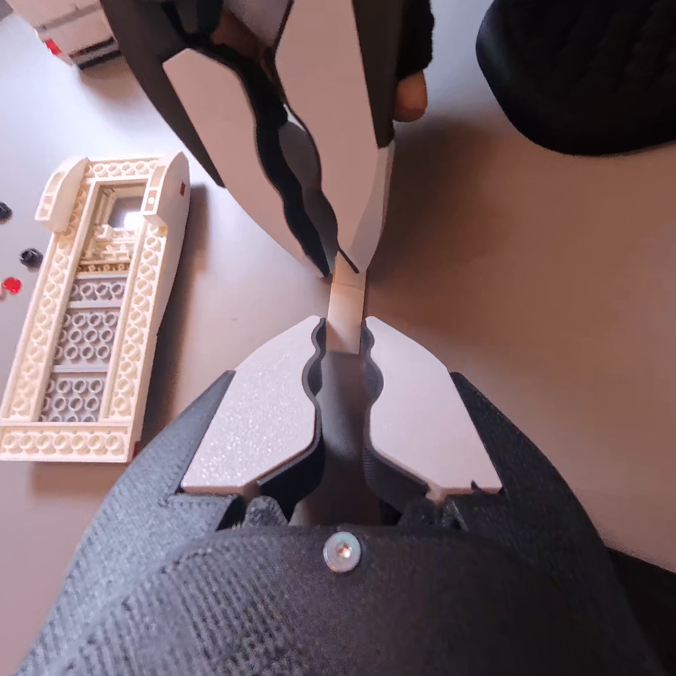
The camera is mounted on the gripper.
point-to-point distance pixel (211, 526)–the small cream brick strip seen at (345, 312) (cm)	10.5
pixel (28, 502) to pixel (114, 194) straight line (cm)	16.4
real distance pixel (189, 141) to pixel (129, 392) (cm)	10.7
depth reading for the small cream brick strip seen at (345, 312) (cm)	14.7
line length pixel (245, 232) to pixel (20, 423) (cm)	13.5
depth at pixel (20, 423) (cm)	13.8
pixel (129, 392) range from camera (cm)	13.8
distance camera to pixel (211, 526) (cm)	5.7
